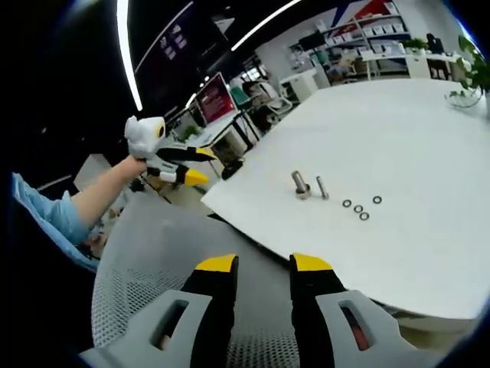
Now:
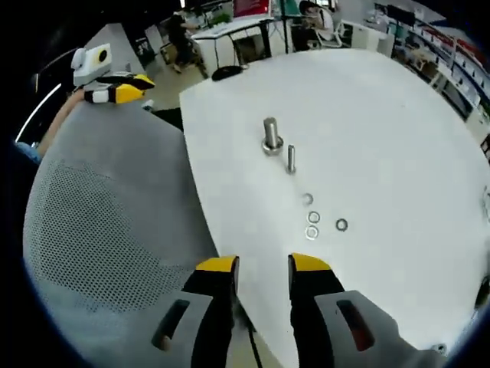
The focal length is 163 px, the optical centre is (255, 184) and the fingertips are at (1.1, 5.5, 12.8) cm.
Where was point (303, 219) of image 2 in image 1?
[353, 214]
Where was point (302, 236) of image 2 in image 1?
[357, 222]
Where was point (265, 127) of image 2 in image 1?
[293, 178]
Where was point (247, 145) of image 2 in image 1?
[285, 201]
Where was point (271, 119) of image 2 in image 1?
[295, 172]
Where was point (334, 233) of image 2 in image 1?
[376, 207]
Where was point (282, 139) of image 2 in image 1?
[306, 183]
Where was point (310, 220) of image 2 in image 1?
[357, 211]
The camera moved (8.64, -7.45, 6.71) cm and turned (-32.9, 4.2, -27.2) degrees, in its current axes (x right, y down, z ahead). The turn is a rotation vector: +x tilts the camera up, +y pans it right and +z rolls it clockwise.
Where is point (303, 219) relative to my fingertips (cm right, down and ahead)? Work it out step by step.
Same point in image 1: (353, 214)
Lens distortion: too large to triangulate
Estimated depth: about 21.8 cm
Right of the camera: about 6.7 cm
Down from the camera: about 5.0 cm
From the fingertips = (right, down, depth) - fingertips = (6.7, 5.0, 21.8) - (1.1, 5.5, 12.8) = (5.6, -0.5, 9.0) cm
If I closed now, would that point be between the fingertips? no
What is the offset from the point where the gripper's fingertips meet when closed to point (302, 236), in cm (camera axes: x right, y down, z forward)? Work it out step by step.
Same point in image 1: (357, 222)
Lens distortion: too large to triangulate
Estimated depth: about 20.8 cm
Right of the camera: about 6.4 cm
Down from the camera: about 7.2 cm
From the fingertips = (right, down, depth) - fingertips = (6.4, 7.2, 20.8) - (1.1, 5.5, 12.8) = (5.3, 1.7, 8.0) cm
If I closed now, would that point be between the fingertips? no
